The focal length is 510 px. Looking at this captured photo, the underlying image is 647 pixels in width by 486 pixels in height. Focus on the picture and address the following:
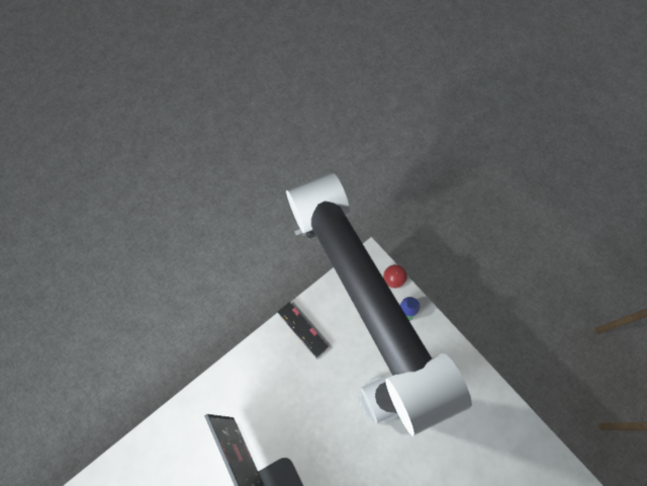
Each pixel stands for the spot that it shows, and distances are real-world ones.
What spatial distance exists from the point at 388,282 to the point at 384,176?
0.978 meters

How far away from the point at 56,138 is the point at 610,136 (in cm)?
267.4

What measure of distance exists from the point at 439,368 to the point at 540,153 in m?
1.920

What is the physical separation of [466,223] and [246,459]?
1487mm

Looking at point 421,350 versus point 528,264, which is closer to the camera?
point 421,350

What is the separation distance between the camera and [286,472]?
53.40 inches

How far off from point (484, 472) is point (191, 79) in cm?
217.8

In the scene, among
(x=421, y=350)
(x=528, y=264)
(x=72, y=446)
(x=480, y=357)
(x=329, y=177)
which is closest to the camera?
(x=421, y=350)

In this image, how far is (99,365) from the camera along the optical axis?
2.082 m

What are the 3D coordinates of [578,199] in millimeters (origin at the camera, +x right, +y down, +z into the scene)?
(1171, -197, 2324)

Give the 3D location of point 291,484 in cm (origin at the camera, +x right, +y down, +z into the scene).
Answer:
(-8.5, 64.1, 134.6)

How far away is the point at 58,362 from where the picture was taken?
208.5 centimetres

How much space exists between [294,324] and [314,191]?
1.834 ft

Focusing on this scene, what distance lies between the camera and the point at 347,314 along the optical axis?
4.962 ft

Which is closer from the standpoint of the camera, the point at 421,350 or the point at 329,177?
the point at 421,350

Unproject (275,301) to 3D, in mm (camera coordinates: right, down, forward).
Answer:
(-206, 249, 2169)

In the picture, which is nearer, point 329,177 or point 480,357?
point 329,177

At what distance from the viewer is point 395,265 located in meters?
1.504

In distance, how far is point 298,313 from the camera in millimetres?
1474

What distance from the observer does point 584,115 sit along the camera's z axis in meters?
2.478

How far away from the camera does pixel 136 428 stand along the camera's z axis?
1406mm

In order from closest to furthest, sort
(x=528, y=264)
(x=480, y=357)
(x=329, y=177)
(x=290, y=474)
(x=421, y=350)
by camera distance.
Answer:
(x=421, y=350)
(x=329, y=177)
(x=290, y=474)
(x=480, y=357)
(x=528, y=264)

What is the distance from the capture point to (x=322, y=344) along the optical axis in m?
1.443
